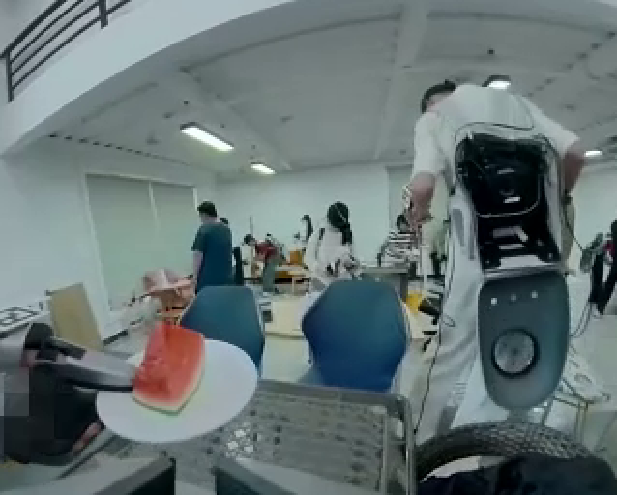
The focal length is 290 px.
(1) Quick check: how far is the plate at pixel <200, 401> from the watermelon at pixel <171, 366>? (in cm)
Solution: ~3.9 centimetres
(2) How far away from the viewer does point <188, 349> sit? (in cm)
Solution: ~22.9 centimetres
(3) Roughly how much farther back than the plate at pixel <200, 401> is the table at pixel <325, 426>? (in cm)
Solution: ~38.5 centimetres
